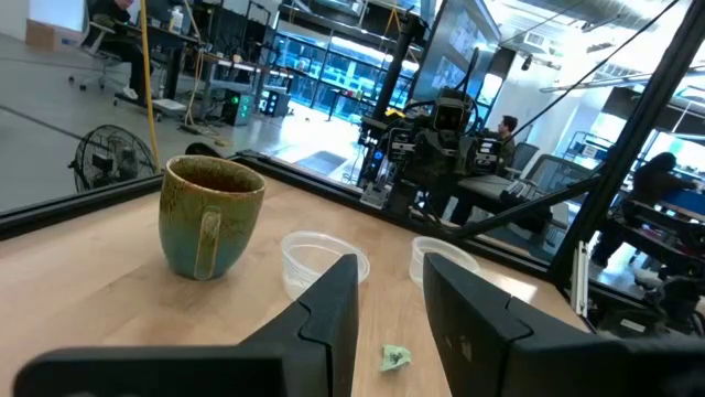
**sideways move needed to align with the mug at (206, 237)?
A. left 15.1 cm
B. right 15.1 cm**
A

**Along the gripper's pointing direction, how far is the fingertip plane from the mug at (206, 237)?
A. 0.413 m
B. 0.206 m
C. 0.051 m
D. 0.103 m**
B

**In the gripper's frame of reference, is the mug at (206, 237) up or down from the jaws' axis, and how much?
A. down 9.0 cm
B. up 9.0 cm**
A

